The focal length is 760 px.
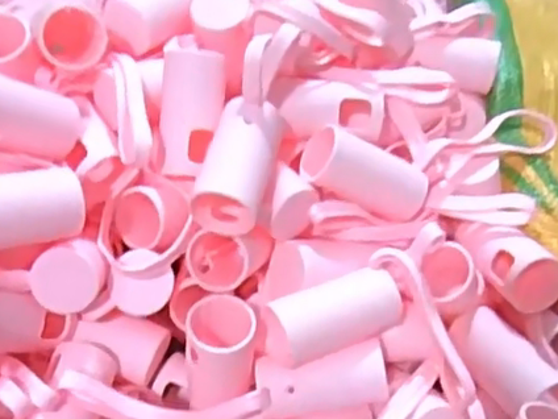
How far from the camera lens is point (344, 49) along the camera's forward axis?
0.402 m

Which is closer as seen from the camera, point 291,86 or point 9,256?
point 9,256

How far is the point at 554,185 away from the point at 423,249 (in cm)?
10.1

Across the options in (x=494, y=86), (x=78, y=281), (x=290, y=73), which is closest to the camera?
(x=78, y=281)

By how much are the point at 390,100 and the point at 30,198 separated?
0.198 m

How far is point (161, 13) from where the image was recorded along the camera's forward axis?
394mm

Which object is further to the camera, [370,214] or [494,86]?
[494,86]

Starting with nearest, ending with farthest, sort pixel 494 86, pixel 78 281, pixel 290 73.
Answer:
1. pixel 78 281
2. pixel 290 73
3. pixel 494 86

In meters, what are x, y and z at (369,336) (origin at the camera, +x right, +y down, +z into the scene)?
(0.043, 0.060, 0.358)

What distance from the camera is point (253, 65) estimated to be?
34.9 centimetres

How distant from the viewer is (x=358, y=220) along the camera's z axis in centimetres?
38.3

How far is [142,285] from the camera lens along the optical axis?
0.358 metres

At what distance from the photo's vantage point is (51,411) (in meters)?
0.336

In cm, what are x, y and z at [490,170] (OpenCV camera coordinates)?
(11.6, -2.1, 41.5)

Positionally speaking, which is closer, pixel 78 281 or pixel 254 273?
pixel 78 281

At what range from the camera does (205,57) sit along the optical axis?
376 millimetres

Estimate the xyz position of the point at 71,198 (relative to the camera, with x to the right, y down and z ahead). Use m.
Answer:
(-0.091, -0.005, 0.335)

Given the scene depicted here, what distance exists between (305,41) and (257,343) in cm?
15.1

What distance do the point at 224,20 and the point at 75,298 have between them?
161mm

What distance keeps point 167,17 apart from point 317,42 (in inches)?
3.12

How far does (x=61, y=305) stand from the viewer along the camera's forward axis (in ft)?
1.151

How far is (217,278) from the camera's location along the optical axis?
384 mm
